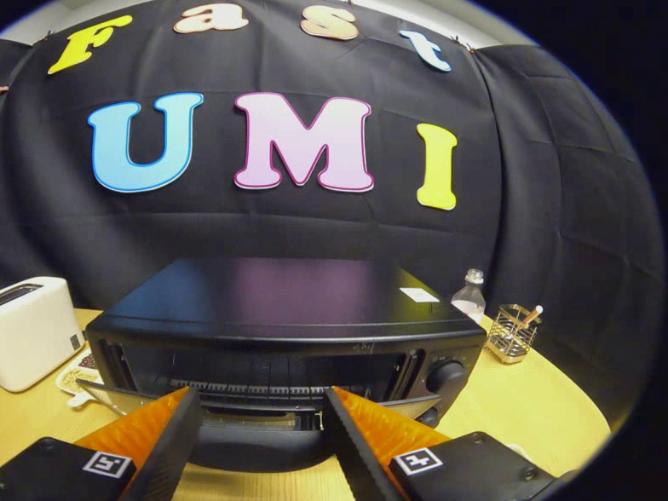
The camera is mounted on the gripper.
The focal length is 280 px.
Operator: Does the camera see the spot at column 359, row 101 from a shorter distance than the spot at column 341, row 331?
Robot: no
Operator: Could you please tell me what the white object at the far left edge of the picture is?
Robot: It is a white toaster.
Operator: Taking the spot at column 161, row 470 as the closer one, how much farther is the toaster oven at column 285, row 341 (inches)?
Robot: 4.8 inches
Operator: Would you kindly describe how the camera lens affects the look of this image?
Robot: The image has a strong wide-angle, fisheye-style distortion, with dark curved corners on the right side.
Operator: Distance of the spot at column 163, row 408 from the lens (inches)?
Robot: 3.6 inches
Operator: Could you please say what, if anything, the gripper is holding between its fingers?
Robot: Nothing that can be seen
